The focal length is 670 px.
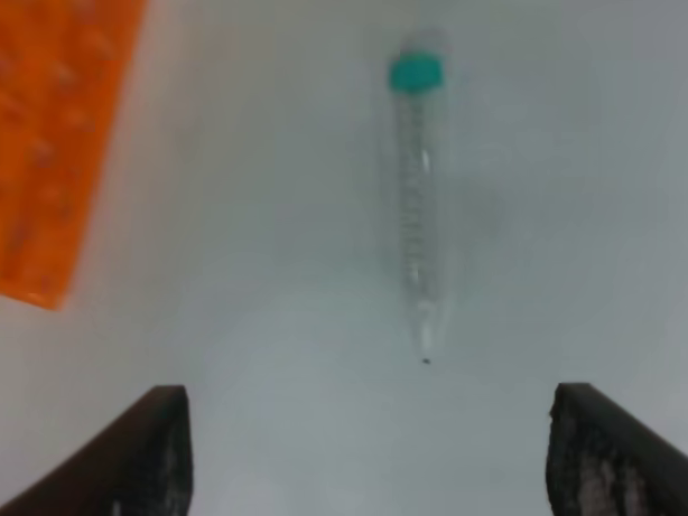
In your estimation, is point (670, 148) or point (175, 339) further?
point (175, 339)

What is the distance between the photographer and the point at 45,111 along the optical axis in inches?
10.28

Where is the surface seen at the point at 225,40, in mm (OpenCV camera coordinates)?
(-51, -94, 296)

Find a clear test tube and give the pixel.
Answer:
(414, 206)

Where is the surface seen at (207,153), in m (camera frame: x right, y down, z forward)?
(-0.059, -0.045, 0.296)

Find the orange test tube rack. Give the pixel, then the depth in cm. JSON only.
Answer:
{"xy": [54, 134], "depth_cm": 27.1}

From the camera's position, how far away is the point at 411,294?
27.6 centimetres

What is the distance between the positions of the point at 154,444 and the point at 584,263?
0.20 m

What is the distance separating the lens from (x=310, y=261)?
285mm

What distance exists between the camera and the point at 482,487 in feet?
0.88

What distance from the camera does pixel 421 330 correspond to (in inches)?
10.81

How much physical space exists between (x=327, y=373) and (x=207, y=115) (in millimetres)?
123

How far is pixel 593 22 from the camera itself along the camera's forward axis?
265 mm

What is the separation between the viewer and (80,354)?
1.000 ft

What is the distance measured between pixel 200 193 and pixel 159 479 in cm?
20.6

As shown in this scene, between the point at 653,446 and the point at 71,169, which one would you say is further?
the point at 71,169

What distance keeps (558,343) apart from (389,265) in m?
0.07

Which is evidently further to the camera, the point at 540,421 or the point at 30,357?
the point at 30,357

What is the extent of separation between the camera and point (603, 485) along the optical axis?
0.10 metres
